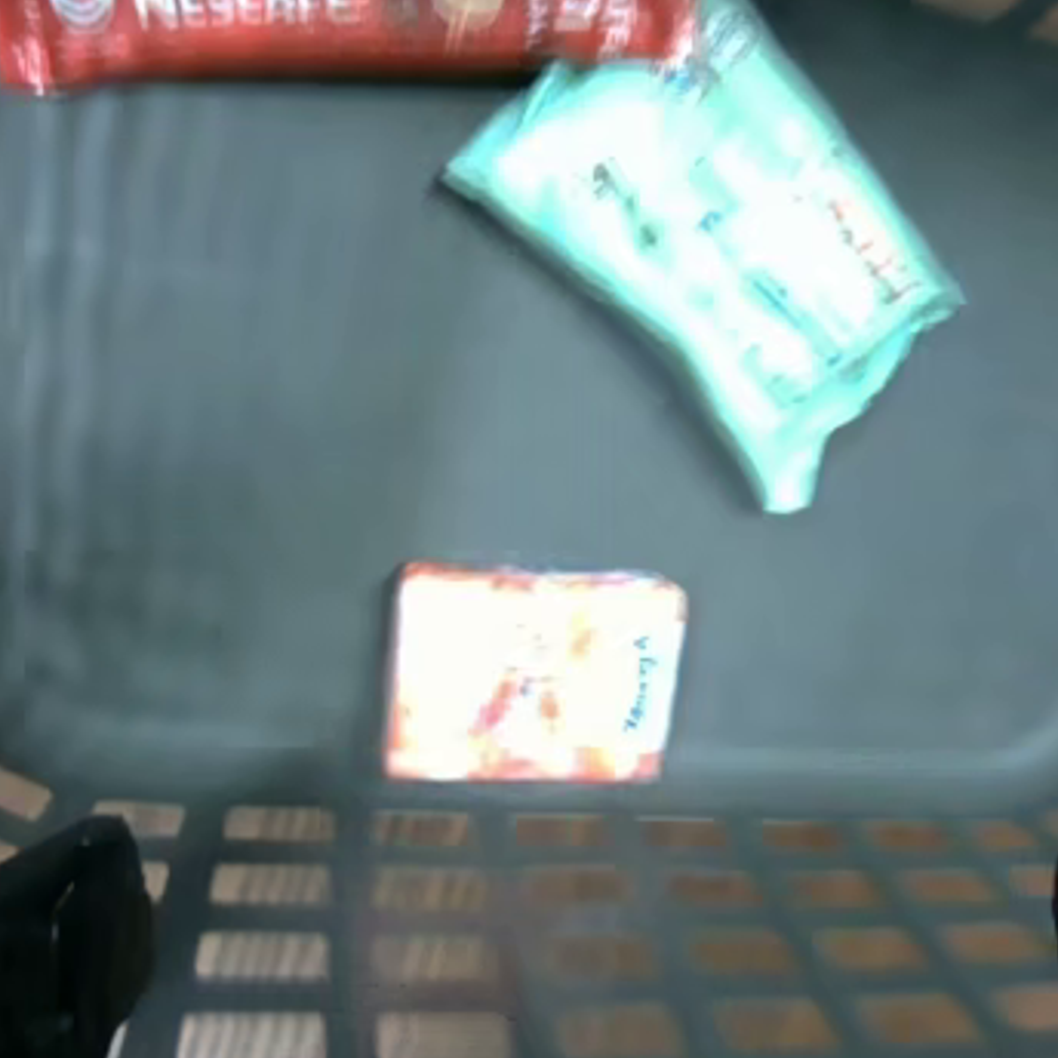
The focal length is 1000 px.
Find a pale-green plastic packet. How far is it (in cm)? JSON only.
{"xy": [681, 176], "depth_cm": 23.7}
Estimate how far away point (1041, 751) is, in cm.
32.9
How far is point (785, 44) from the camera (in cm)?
26.3
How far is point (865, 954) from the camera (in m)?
0.248
